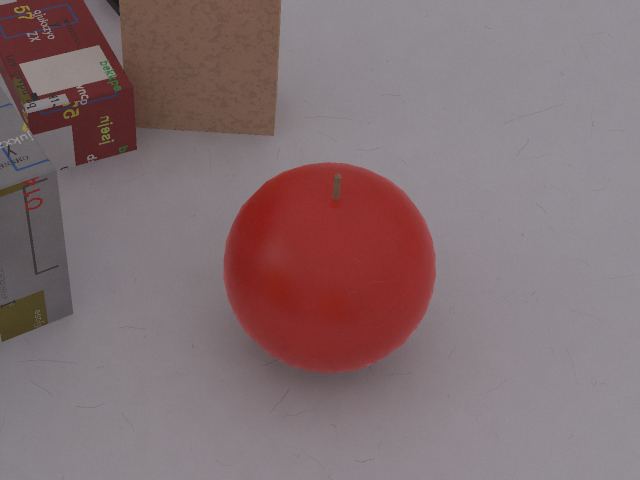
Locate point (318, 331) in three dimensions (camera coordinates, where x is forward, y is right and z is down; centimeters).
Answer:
(46.2, -0.1, 3.2)

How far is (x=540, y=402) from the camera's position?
0.501 meters

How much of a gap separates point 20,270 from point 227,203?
0.358ft

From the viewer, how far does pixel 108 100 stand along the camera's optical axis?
557 millimetres

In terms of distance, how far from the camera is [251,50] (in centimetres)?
56.0

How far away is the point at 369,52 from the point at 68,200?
6.65 inches

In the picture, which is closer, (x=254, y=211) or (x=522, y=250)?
(x=254, y=211)

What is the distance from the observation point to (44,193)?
0.466m

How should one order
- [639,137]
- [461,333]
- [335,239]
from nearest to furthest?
[335,239], [461,333], [639,137]

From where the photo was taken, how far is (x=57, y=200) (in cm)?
47.2

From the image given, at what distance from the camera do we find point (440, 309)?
0.530 meters

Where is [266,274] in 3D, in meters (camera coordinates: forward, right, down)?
(0.462, -0.018, 0.012)

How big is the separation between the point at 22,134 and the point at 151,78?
4.35 inches

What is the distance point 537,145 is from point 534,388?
0.454ft

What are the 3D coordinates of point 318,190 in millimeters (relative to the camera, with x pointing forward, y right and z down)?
(470, -1, -17)

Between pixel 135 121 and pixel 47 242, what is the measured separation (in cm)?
12.1

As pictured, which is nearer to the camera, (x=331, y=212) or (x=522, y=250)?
(x=331, y=212)

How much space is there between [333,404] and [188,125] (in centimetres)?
16.0

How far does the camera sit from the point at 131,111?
22.30 inches

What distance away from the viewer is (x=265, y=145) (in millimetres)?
591

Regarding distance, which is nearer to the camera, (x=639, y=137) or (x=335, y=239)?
(x=335, y=239)

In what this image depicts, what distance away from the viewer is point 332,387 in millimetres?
501

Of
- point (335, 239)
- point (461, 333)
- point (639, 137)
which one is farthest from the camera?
point (639, 137)
